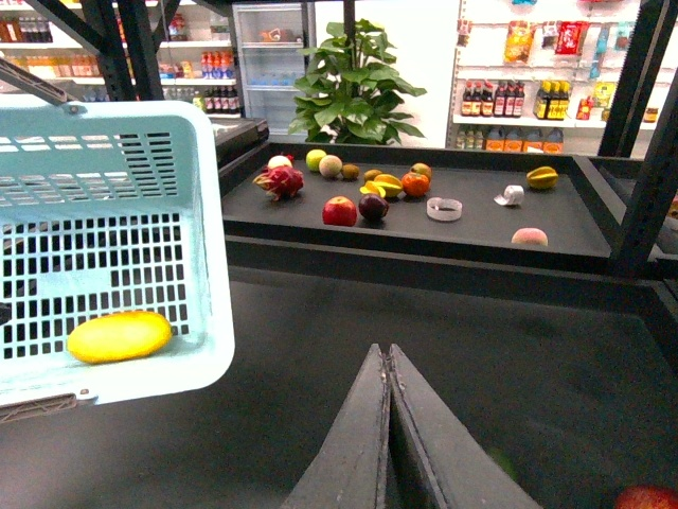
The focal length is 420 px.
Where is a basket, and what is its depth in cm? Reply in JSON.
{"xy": [117, 192], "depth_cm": 53.6}
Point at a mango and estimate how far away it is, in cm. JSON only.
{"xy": [119, 335], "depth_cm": 48.1}
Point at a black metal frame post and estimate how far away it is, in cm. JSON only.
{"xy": [648, 159], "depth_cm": 71.6}
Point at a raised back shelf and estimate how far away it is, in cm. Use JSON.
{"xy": [456, 228], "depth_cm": 114.0}
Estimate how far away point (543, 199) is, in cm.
130.0
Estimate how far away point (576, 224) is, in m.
1.15
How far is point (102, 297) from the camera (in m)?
0.56
